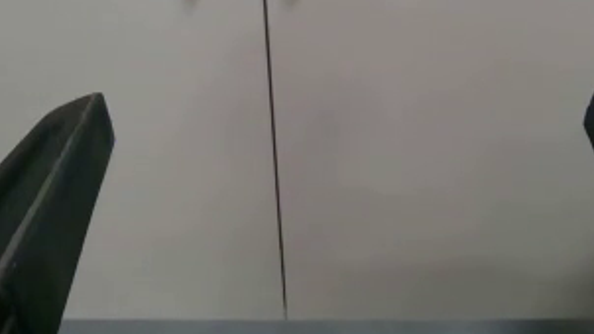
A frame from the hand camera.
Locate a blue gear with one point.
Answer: Blue gear not found
